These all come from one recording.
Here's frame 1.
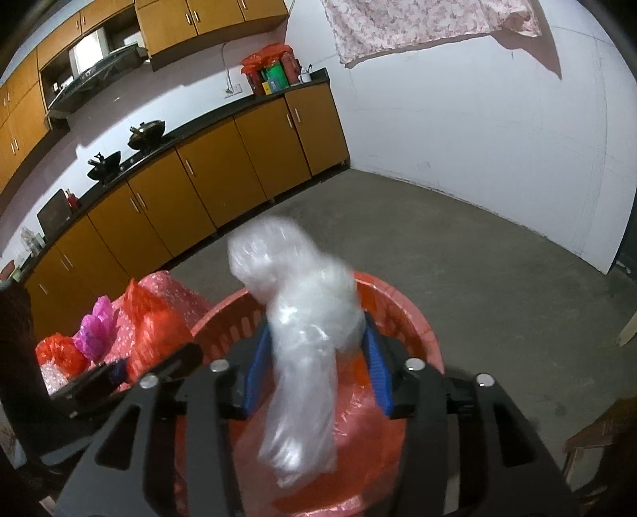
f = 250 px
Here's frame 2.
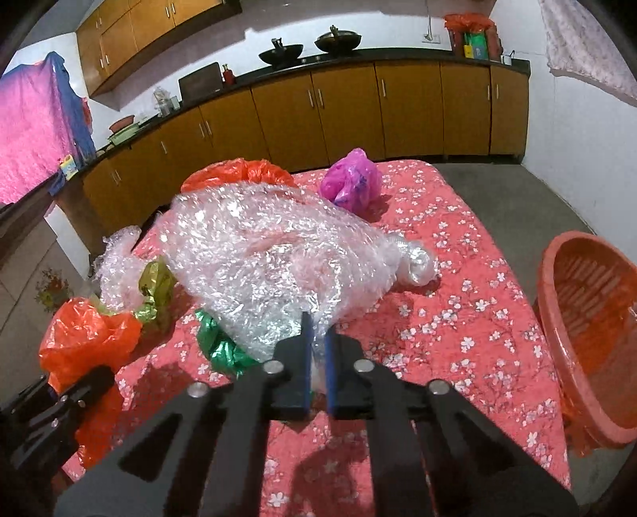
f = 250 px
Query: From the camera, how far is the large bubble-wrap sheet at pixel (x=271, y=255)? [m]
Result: 0.14 m.
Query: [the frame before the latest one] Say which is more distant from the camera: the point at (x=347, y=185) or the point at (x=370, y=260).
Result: The point at (x=347, y=185).
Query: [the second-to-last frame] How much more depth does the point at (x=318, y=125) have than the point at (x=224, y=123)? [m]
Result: 0.29 m.
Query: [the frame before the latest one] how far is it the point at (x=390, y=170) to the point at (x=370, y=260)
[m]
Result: 0.83 m.
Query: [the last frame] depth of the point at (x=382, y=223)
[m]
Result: 0.27 m.
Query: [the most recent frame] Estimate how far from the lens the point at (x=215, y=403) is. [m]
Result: 0.06 m.
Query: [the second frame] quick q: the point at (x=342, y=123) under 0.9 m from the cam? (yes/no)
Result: No.
